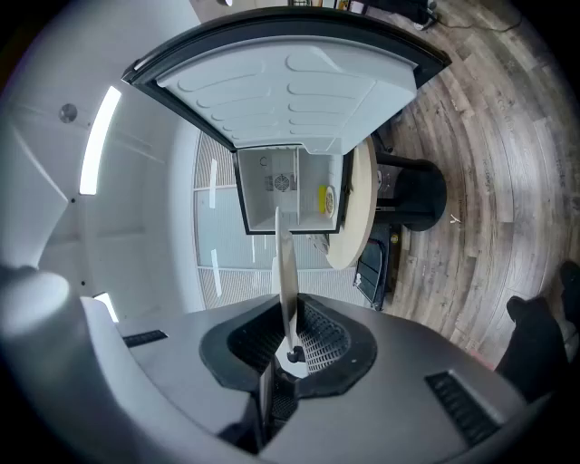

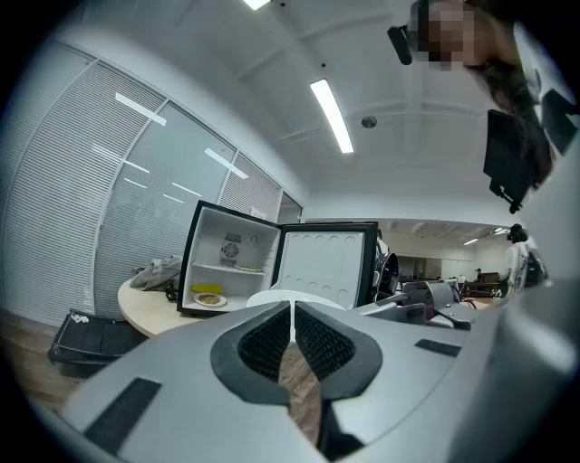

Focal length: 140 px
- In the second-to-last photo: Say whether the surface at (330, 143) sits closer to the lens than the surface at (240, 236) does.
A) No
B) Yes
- B) Yes
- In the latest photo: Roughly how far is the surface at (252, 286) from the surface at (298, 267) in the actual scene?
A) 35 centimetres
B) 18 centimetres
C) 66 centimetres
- A) 35 centimetres
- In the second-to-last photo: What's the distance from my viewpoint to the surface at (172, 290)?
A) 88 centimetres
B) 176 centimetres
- B) 176 centimetres
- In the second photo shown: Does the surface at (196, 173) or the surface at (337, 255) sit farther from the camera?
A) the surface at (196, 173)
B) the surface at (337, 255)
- A) the surface at (196, 173)
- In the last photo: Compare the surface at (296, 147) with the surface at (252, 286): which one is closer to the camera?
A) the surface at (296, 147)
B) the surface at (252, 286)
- B) the surface at (252, 286)
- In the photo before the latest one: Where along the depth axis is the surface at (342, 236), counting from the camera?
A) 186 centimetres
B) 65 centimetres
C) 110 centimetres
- B) 65 centimetres
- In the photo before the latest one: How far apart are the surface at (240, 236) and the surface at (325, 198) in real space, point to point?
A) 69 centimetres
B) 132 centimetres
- B) 132 centimetres
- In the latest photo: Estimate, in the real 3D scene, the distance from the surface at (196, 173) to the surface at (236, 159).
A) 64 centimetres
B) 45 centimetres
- A) 64 centimetres
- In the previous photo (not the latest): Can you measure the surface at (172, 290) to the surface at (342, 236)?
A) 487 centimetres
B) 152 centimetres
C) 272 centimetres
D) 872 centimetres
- C) 272 centimetres
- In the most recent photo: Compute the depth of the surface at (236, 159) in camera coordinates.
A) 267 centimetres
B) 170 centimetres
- B) 170 centimetres
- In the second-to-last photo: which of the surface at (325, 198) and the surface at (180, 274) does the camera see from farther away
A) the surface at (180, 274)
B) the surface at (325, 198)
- A) the surface at (180, 274)
